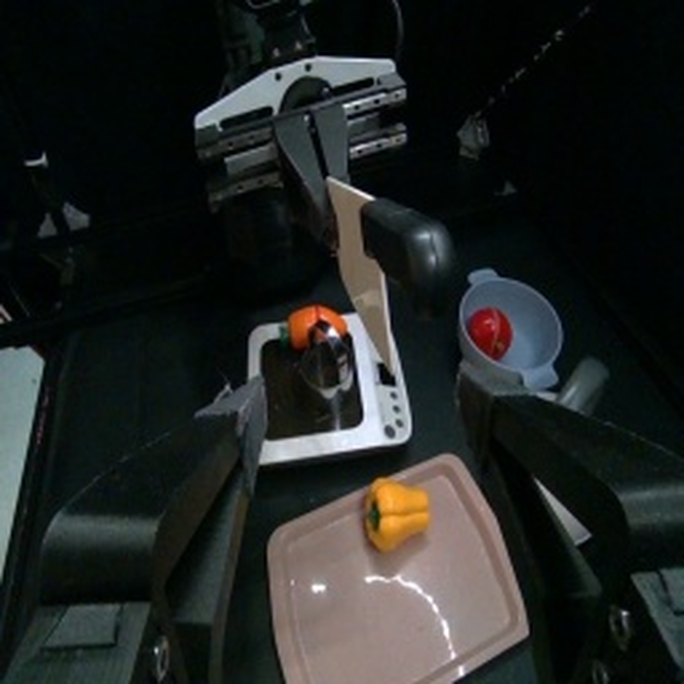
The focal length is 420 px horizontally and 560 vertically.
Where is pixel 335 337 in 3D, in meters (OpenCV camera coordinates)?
(-0.009, -0.001, 0.434)

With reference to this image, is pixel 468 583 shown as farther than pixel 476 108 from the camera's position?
No

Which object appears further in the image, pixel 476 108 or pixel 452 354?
pixel 476 108

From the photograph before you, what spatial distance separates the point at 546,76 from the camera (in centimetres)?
63.6

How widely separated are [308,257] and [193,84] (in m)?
0.27

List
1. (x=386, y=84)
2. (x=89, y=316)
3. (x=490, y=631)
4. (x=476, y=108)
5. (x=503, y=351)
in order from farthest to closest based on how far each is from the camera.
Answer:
(x=476, y=108)
(x=89, y=316)
(x=503, y=351)
(x=490, y=631)
(x=386, y=84)

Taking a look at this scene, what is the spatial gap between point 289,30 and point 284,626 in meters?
0.37

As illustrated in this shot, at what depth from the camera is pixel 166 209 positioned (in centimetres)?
71.7

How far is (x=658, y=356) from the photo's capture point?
510 mm

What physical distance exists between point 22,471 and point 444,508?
1.525 feet

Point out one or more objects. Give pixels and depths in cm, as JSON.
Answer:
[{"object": "yellow pepper", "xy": [396, 508], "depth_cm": 38.9}, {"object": "pink cutting board", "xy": [348, 602], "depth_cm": 38.3}]

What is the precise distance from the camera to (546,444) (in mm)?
93

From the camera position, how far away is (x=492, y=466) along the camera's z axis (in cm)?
12.2

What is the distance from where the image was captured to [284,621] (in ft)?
1.21

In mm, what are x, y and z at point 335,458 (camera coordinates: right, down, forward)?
(-9, 95, 448)

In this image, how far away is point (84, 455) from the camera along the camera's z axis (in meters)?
0.47

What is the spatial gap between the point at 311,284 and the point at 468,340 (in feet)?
0.79

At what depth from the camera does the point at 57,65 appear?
1.895 ft
